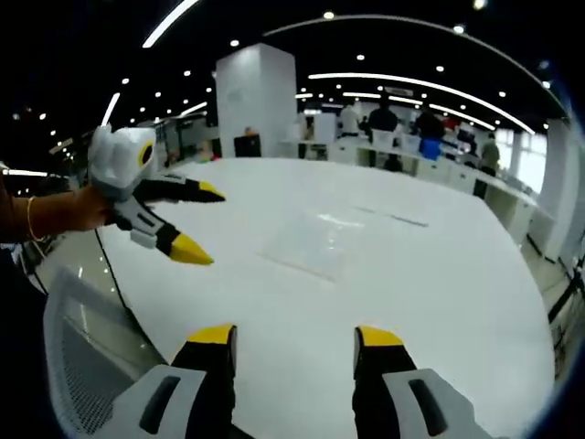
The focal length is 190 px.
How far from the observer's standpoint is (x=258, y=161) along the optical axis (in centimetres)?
125.6

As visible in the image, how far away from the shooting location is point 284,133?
2.598m

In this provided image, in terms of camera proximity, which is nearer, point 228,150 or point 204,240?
point 204,240

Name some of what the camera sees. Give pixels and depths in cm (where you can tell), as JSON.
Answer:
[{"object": "black cable", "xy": [390, 216]}, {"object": "thin dark strip", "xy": [408, 220], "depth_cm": 49.7}, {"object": "bag", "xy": [320, 240], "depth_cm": 42.6}]

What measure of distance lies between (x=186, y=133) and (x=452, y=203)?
525.2 centimetres

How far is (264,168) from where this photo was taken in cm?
105.5

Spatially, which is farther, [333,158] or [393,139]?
[333,158]

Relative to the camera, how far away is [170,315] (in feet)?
0.810

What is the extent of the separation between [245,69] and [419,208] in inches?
102.45

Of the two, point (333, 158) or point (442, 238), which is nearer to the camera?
point (442, 238)

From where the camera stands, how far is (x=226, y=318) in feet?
0.834

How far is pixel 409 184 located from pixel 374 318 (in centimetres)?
81.9

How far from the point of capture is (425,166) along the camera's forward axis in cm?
180.4

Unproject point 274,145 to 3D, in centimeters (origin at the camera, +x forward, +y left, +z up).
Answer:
(253.1, 26.9, 121.1)

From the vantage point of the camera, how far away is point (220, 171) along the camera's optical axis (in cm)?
106.5

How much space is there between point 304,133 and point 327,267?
8.178ft

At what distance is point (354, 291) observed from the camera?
11.68 inches

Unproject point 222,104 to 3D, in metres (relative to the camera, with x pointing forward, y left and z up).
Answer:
(2.202, 1.023, 1.826)
